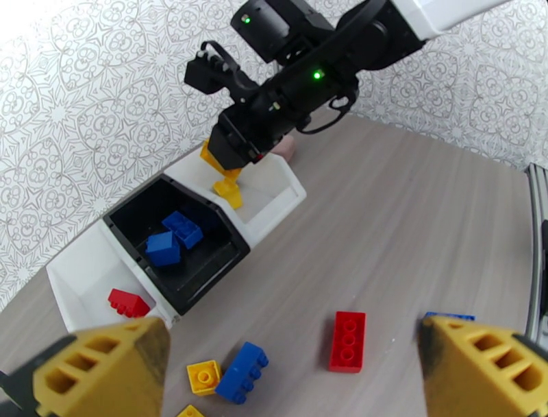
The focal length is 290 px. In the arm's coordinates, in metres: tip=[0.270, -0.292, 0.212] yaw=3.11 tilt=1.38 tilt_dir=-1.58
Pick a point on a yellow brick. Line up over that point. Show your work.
Yellow brick: pixel (204, 374)
Going straight down, the gripper lands at: (307, 412)
Offset right in the image ~ -0.102 m
Offset up in the image ~ 0.036 m
Image right, in the arm's axes = (cos(yaw), sin(yaw)) = (cos(3.11), sin(3.11)) = (-1.000, 0.032)
Image up, in the arm's axes = (-sin(yaw), cos(yaw)) = (-0.032, -1.000)
Move = offset right * image right + offset up * image up = -0.102 * (-1.000, 0.032) + 0.036 * (-0.032, -1.000) = (0.101, -0.039) m
Goal = tip + move = (0.270, -0.292) + (0.101, -0.039) = (0.371, -0.331) m
Length of the move = sqrt(0.101**2 + (-0.039)**2) = 0.108 m
Already lined up (within 0.02 m)? 0.108 >= 0.02, so no
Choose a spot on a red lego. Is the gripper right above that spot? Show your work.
Red lego: pixel (349, 335)
Going straight down, the gripper lands at: (307, 412)
Offset right in the image ~ 0.044 m
Offset up in the image ~ 0.076 m
Image right, in the arm's axes = (cos(yaw), sin(yaw)) = (cos(3.11), sin(3.11)) = (-1.000, 0.032)
Image up, in the arm's axes = (-sin(yaw), cos(yaw)) = (-0.032, -1.000)
Move = offset right * image right + offset up * image up = 0.044 * (-1.000, 0.032) + 0.076 * (-0.032, -1.000) = (-0.046, -0.075) m
Goal = tip + move = (0.270, -0.292) + (-0.046, -0.075) = (0.224, -0.367) m
Length of the move = sqrt((-0.046)**2 + (-0.075)**2) = 0.088 m
Lined up (within 0.02 m)? 0.088 >= 0.02, so no
